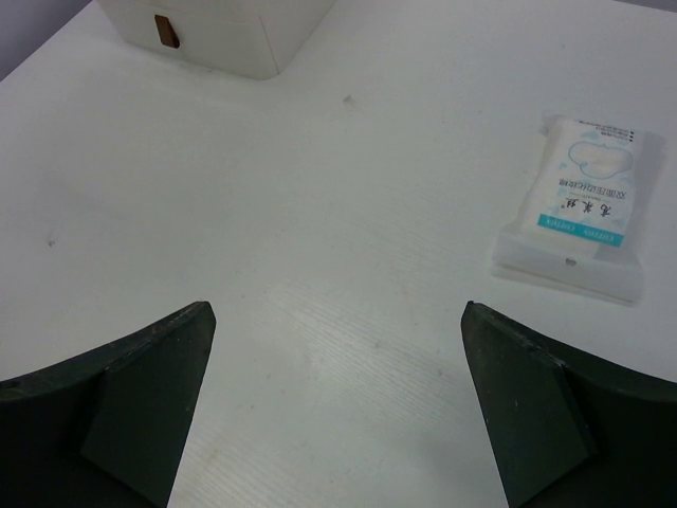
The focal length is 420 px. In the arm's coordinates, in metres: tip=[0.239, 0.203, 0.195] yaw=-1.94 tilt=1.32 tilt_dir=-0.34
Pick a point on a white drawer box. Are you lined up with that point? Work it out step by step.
White drawer box: pixel (245, 37)
Where the gripper would land, going straight down: (375, 391)
Error right in the image ~ -0.119 m
Error up in the image ~ 0.357 m
Image right, in the arm's axes = (cos(yaw), sin(yaw)) = (cos(-1.94), sin(-1.94)) = (-0.361, -0.933)
Image up, in the arm's axes = (-sin(yaw), cos(yaw)) = (0.933, -0.361)
Move = error right * image right + error up * image up = -0.119 * (-0.361, -0.933) + 0.357 * (0.933, -0.361) = (0.376, -0.018) m
Goal = tip + move = (0.239, 0.203) + (0.376, -0.018) = (0.615, 0.185) m
Length of the move = sqrt(0.376**2 + (-0.018)**2) = 0.376 m
Lined up (within 0.02 m)? 0.376 >= 0.02, so no
